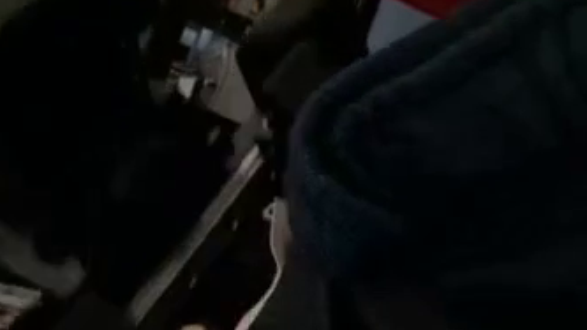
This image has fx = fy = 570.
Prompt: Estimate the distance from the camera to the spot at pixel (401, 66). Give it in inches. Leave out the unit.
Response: 4.1

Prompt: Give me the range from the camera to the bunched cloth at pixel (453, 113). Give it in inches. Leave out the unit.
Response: 4.1

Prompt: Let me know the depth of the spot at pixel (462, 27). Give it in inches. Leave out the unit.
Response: 4.1

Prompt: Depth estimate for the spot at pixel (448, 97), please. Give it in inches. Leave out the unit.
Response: 4.1

